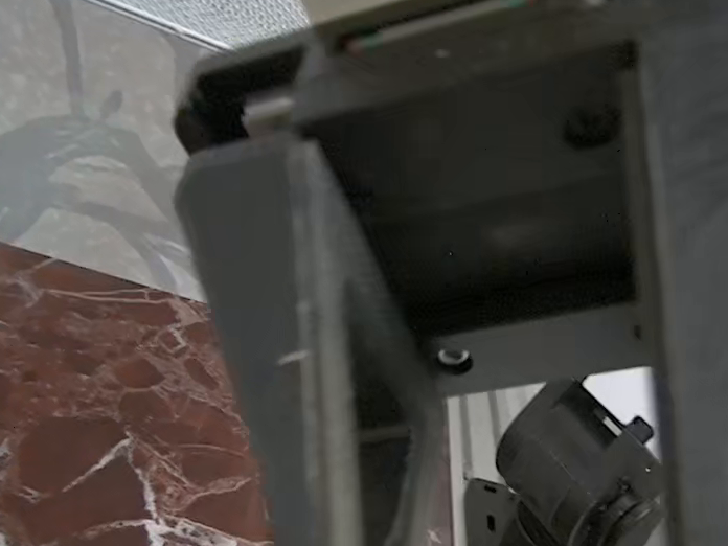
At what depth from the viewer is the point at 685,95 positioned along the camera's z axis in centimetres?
8.6

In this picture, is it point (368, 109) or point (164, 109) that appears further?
point (164, 109)

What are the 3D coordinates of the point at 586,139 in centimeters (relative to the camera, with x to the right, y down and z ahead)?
(3.3, -1.8, 10.4)

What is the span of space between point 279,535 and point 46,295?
1.829ft

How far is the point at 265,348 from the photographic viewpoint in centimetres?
9.6

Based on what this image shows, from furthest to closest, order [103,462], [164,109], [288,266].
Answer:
[164,109] > [103,462] > [288,266]

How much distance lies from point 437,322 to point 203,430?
400 millimetres

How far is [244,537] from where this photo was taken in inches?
16.89

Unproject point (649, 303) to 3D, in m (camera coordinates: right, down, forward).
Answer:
(0.034, 0.003, 0.080)

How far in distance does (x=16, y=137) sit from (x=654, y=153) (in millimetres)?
688

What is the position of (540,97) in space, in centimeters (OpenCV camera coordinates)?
(2.5, -2.3, 10.0)

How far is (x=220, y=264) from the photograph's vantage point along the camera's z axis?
0.10 meters

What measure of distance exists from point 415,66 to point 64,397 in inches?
17.85

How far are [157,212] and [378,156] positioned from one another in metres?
0.62

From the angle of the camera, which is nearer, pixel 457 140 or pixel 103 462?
pixel 457 140

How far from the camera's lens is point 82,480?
0.44m

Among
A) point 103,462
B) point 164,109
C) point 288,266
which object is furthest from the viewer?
point 164,109

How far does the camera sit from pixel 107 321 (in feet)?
1.92

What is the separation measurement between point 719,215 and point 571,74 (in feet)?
0.10

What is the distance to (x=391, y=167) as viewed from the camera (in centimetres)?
11.2

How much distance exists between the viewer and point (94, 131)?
2.217 feet

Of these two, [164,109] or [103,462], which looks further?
[164,109]

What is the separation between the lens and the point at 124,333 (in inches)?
22.75
